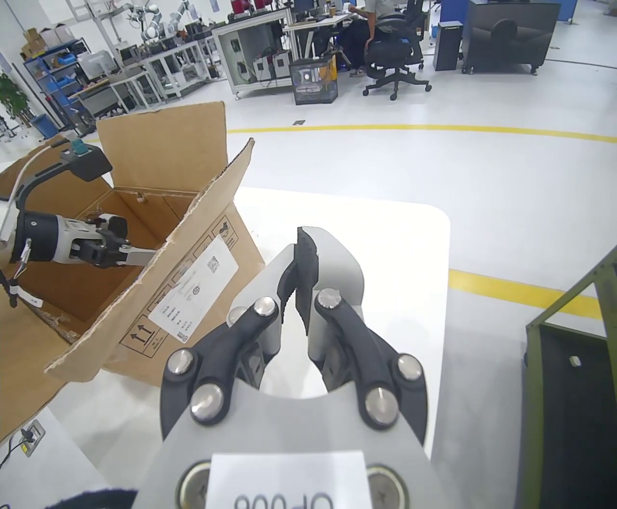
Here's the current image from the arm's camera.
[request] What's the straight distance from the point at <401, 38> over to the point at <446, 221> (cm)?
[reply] 293
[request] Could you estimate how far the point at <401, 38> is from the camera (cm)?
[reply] 226
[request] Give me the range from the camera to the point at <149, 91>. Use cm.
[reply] 414
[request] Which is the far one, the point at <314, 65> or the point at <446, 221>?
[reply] point at <314, 65>
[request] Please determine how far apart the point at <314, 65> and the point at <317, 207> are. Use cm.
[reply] 265
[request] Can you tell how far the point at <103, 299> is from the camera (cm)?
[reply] 42
